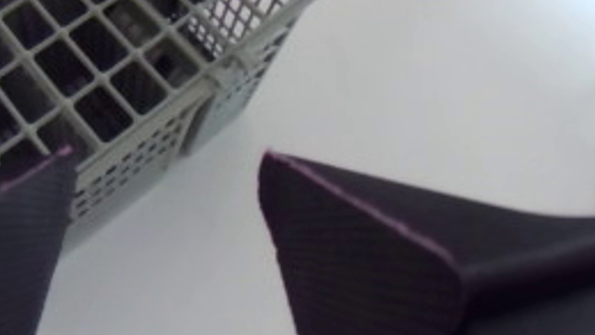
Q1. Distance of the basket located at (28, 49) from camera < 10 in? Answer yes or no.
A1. yes

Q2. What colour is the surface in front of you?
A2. The surface is white.

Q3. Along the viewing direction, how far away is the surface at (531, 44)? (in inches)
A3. Depth: 15.8 in.

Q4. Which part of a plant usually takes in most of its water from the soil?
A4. The roots usually take in most of a plant's water.

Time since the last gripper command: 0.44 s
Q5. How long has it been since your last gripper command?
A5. 0.44 s

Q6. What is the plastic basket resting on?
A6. The basket is resting on a pale, smooth surface.

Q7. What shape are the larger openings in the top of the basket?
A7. The larger openings are roughly square.

